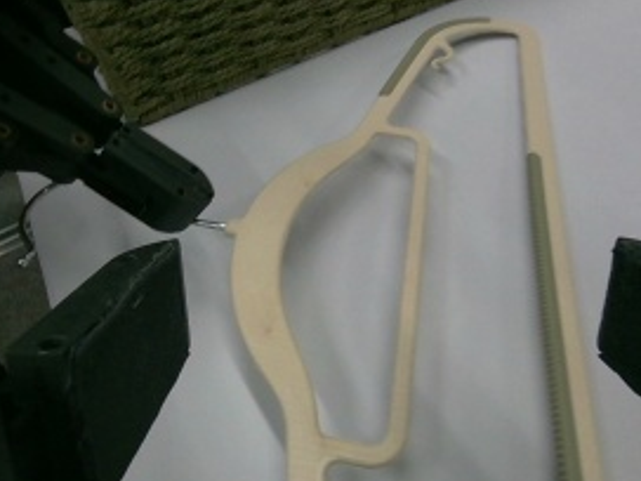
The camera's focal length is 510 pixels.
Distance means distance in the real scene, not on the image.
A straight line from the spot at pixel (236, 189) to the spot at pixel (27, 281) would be 1.123 m long.
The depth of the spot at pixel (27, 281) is 1.187 m.
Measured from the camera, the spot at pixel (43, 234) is 0.256 m away.
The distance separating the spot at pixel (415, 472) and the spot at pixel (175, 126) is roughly 0.231 m.
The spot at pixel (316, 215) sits 0.235 m from the camera.
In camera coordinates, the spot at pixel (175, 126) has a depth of 0.302 m.
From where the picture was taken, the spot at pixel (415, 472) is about 0.155 m away.
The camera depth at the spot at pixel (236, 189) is 0.256 m.
